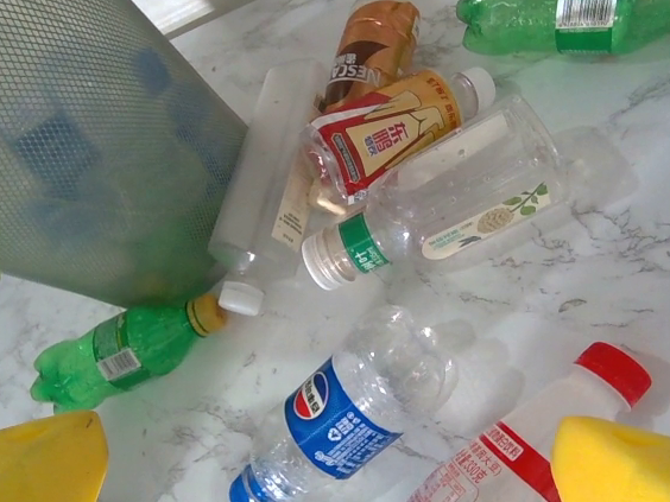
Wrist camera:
| the red-capped bottle seen at column 517, row 469 forward separation from the jaw tips along the gripper's pointing direction | 77 millimeters |
| Gripper-view vertical move to the red-capped bottle seen at column 517, row 469 | down |
| the red-capped bottle seen at column 517, row 469 lateral displacement from the jaws | 82 millimeters to the right |
